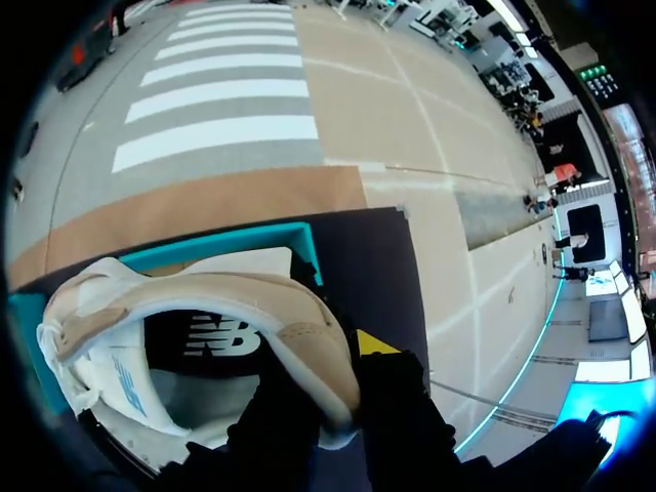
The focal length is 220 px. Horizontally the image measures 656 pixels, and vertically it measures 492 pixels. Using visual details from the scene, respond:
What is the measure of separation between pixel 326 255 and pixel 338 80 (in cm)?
187.3

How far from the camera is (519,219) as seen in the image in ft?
9.301

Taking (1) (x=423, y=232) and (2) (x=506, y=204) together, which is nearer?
(1) (x=423, y=232)

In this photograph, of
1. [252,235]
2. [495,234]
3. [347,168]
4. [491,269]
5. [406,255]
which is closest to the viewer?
[252,235]

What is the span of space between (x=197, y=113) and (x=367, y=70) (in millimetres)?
1740

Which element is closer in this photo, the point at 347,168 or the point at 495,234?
the point at 347,168

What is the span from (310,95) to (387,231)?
4.864 ft

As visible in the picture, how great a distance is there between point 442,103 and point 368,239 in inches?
114.33

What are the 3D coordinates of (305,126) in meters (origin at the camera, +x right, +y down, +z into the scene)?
(-0.253, -0.872, 1.304)

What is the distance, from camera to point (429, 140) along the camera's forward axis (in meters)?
1.864

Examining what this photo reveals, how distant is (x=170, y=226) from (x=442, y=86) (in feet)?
12.165

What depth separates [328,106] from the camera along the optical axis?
4.628ft

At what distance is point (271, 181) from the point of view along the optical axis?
3.604 feet

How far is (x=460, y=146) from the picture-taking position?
2140 mm

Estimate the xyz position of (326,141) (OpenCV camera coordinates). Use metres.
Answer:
(-0.111, -0.769, 1.367)

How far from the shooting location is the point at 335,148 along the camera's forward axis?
1.395 m

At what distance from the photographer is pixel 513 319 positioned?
2.377m

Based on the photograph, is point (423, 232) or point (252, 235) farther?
point (423, 232)

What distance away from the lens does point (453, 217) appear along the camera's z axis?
1.848 m

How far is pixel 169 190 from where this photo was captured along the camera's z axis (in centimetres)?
83.4

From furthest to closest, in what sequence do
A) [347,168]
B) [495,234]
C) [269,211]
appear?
[495,234], [347,168], [269,211]

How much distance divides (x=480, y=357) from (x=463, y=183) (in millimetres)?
1982

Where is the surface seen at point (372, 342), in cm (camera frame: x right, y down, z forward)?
(1.4, 4.3, 9.6)
